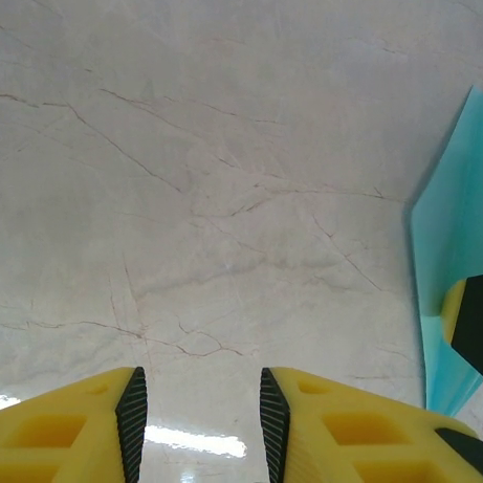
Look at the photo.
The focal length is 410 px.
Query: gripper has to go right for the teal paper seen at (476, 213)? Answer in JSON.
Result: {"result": true}
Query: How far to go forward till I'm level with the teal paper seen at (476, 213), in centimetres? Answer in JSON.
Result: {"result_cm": 16.1}
